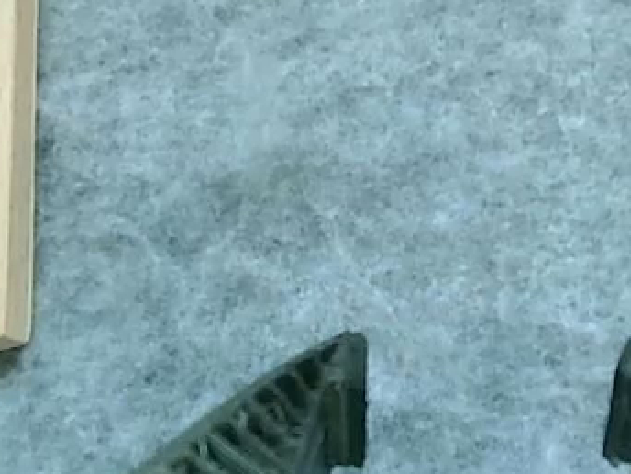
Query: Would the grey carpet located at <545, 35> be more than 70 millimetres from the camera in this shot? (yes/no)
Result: Yes
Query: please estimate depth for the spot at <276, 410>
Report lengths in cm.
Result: 10.8 centimetres
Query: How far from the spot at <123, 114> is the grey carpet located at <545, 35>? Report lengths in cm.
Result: 9.4 centimetres
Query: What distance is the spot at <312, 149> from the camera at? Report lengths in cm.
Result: 17.3 centimetres
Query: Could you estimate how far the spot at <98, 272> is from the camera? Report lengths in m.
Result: 0.180 metres
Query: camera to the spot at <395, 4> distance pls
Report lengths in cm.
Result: 17.8 centimetres
